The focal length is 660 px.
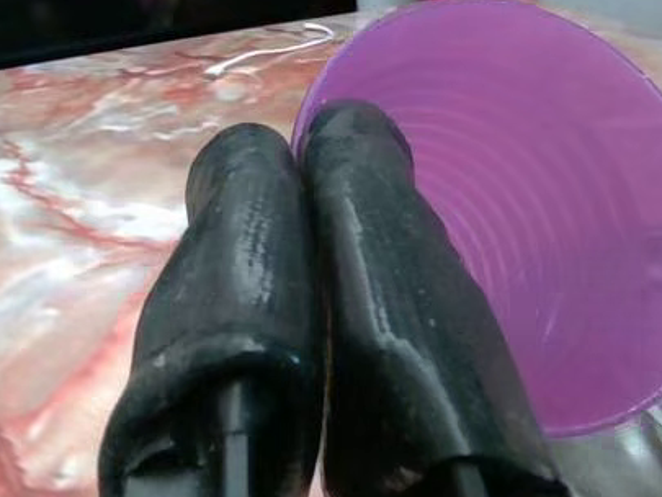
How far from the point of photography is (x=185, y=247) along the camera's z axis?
0.07 metres

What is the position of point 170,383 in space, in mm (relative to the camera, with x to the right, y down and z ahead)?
(-17, 14, 70)

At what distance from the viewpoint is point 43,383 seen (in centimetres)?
29.2

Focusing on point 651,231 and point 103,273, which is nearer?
point 651,231

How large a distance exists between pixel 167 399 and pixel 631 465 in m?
0.20

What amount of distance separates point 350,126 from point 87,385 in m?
0.24

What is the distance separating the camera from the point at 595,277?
0.422ft

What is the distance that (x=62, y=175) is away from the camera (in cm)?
49.7

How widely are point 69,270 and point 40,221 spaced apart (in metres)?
0.08

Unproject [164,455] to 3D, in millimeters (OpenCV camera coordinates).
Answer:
(-18, 22, 72)

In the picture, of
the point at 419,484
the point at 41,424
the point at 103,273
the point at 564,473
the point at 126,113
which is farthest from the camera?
the point at 126,113

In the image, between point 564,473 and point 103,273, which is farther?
point 103,273

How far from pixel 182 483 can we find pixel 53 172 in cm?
48.7

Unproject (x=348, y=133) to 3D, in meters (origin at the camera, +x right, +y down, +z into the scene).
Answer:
(0.002, -0.016, 0.090)

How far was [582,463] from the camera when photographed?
228 millimetres

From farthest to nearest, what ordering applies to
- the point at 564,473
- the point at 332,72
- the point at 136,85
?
the point at 136,85 > the point at 564,473 > the point at 332,72

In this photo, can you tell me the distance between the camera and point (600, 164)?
0.13m

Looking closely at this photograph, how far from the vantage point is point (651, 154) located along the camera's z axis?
0.393 feet

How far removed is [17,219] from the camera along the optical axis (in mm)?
433

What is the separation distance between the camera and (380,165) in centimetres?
8.1

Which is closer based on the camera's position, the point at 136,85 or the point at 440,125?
the point at 440,125

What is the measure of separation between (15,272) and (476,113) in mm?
326

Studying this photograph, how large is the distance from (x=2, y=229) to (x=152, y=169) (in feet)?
0.40
